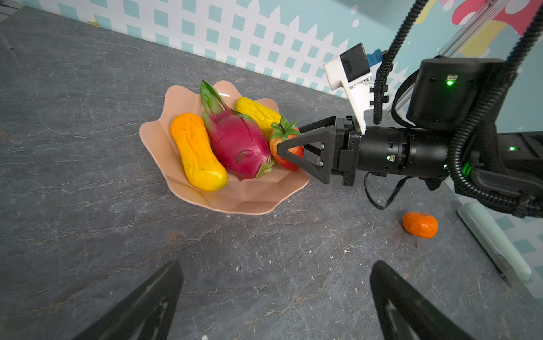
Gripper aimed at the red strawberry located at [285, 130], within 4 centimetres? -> yes
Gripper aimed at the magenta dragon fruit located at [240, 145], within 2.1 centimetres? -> no
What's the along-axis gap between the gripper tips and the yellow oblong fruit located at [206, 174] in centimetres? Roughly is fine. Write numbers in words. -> fifteen centimetres
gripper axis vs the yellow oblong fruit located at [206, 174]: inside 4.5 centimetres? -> no
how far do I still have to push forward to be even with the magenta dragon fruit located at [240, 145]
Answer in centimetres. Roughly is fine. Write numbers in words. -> nineteen centimetres
